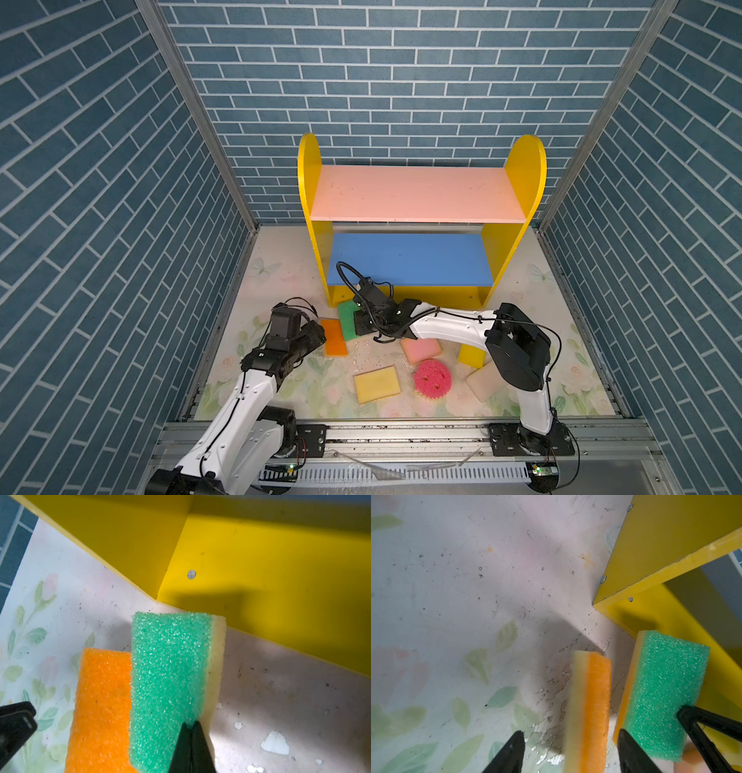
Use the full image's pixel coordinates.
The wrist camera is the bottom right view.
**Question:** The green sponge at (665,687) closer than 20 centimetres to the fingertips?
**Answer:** yes

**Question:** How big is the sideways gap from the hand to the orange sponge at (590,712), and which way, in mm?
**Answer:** 20 millimetres to the right

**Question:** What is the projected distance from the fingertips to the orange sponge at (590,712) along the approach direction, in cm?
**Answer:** approx. 4.1 centimetres

